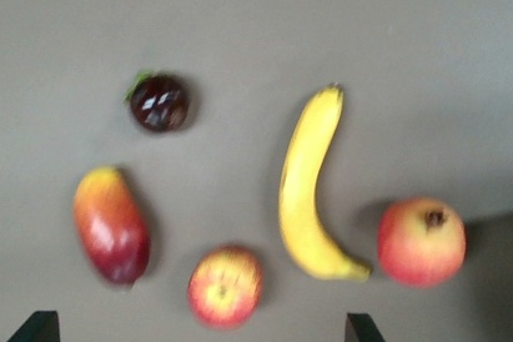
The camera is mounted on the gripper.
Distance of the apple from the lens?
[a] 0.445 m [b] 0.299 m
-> [a]
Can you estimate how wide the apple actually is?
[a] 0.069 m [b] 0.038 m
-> [a]
